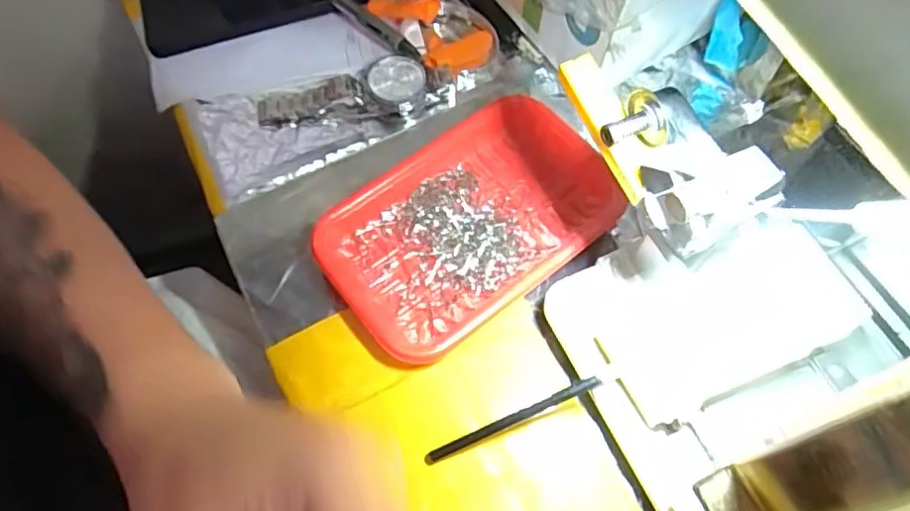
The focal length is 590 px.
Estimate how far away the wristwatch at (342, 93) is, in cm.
40.9
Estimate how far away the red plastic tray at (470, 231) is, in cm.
34.5
